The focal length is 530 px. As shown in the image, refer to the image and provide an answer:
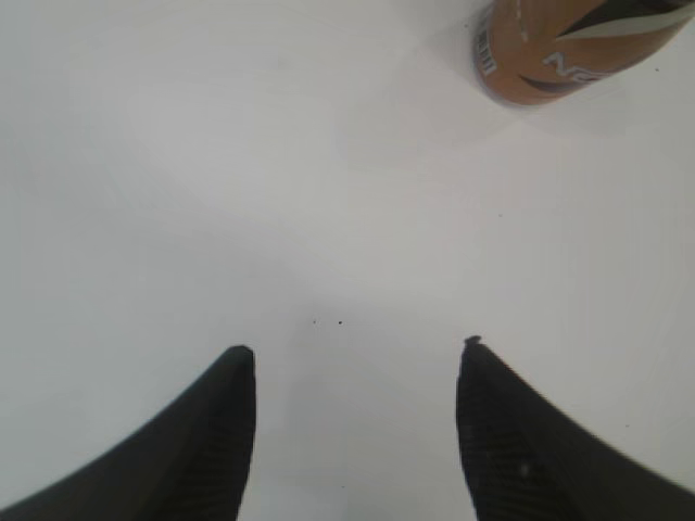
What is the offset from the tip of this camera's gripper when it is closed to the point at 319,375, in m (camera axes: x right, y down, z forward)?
(-0.016, 0.033, 0.144)

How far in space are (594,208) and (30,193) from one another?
0.274m

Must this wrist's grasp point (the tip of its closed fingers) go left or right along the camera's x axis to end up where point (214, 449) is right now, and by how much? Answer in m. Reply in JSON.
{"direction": "left", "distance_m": 0.024}

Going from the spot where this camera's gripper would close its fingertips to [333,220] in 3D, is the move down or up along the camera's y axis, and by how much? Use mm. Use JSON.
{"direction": "up", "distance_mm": 43}

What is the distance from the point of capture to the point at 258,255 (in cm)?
25.7

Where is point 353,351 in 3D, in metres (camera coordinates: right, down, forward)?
(0.003, 0.054, 0.266)

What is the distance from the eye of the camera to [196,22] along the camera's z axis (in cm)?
24.8

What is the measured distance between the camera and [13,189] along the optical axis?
0.240 metres

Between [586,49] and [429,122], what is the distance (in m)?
0.086

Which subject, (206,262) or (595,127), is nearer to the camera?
(206,262)

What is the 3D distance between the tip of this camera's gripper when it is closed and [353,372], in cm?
15.0

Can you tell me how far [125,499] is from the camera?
65 millimetres

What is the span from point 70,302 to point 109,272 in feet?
0.070

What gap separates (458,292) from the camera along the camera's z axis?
0.273 m

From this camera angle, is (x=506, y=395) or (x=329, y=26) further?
(x=329, y=26)

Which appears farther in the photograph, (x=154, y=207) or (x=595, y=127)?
(x=595, y=127)

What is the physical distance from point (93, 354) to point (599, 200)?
262mm

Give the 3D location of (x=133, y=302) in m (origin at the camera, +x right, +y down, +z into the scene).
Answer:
(-0.100, 0.027, 0.250)

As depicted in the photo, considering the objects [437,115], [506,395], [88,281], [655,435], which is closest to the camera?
[506,395]

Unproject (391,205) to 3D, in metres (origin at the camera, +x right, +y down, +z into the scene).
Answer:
(0.022, -0.019, 0.265)

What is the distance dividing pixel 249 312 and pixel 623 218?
0.657ft

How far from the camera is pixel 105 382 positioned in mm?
249

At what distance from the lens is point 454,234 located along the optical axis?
10.67 inches

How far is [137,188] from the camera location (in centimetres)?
24.7

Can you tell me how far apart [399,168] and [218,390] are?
0.615 feet

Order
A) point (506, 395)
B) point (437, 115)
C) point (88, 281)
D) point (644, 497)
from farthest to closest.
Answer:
1. point (437, 115)
2. point (88, 281)
3. point (506, 395)
4. point (644, 497)

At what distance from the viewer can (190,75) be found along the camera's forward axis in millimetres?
249
